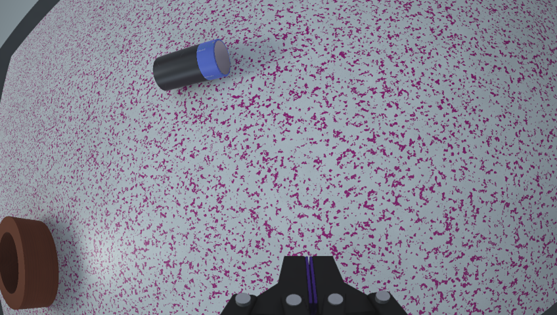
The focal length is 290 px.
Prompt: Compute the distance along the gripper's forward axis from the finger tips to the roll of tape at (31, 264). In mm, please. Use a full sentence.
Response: For the fingertips to be even with the roll of tape at (31, 264), the arm must advance 71 millimetres.

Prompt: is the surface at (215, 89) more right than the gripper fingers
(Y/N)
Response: N.

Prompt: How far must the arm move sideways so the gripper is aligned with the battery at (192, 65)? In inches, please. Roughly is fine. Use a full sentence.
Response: Lining my fingers up with the battery at (192, 65) takes a sideways move of 3 inches left.

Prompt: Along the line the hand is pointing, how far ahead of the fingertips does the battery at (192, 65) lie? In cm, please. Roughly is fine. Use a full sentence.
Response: Depth-wise, along the approach, the battery at (192, 65) lies in front of the fingers by 14 centimetres.

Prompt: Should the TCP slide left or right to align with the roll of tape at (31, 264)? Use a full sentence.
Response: The roll of tape at (31, 264) is positioned to the gripper's left.

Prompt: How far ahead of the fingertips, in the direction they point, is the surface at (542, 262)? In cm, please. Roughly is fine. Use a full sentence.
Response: Moving straight along its axis, the tool tip reaches the level of the surface at (542, 262) after 2 centimetres.

